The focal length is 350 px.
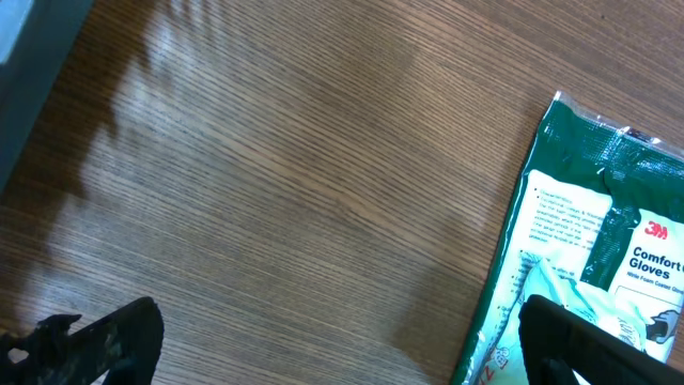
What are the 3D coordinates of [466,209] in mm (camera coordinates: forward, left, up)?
(199, -71, -9)

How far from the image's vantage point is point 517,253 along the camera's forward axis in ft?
0.66

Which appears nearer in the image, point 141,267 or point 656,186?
point 141,267

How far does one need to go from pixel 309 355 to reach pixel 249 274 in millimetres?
57

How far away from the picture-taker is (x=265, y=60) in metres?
0.18

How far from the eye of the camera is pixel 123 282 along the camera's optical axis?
177mm

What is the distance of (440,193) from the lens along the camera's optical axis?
197mm

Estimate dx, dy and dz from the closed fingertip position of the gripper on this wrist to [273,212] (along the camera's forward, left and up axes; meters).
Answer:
(0.090, 0.036, 0.024)

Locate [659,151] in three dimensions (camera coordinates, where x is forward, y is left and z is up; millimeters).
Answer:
(210, -194, 26)

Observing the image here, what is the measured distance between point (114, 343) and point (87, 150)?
0.14m

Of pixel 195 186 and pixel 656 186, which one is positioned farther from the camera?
pixel 656 186

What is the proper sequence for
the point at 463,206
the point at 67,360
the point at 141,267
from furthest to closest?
the point at 463,206
the point at 141,267
the point at 67,360

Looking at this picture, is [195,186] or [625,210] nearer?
[195,186]

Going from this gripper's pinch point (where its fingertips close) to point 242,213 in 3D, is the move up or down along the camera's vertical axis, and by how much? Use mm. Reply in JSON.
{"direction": "up", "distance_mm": 23}

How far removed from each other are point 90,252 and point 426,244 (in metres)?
0.18

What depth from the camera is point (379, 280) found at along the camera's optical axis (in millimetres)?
195

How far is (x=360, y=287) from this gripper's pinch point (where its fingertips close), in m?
0.10

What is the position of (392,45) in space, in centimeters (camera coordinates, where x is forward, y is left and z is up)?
(18.8, -2.7, 8.0)

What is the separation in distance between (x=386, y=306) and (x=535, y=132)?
13.4cm

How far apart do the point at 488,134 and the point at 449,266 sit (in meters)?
0.08

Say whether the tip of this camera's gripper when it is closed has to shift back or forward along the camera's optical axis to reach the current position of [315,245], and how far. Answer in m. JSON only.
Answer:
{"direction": "forward", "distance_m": 0.094}

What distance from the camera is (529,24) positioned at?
198mm

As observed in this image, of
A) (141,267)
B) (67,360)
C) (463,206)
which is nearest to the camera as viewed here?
(67,360)

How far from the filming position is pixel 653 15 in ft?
0.68

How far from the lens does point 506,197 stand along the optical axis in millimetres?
202

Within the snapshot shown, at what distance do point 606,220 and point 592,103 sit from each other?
71 millimetres

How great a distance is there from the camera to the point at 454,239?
200 millimetres
